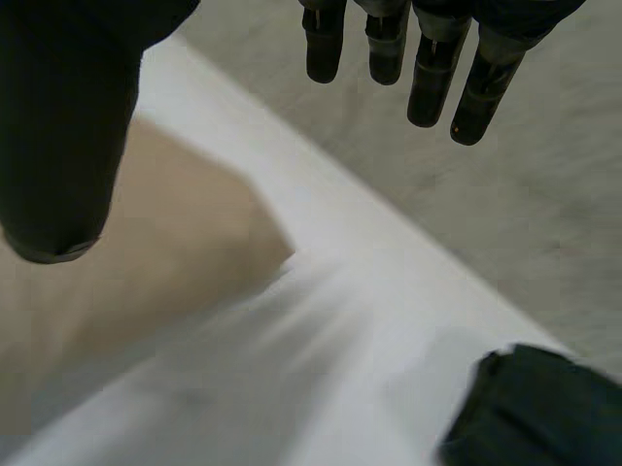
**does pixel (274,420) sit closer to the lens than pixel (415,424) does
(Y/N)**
Y.

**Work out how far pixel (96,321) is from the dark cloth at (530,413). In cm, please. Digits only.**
27.5

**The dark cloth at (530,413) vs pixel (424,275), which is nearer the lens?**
dark cloth at (530,413)

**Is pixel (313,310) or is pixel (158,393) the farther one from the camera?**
pixel (313,310)

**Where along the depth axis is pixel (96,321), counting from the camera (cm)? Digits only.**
20.8

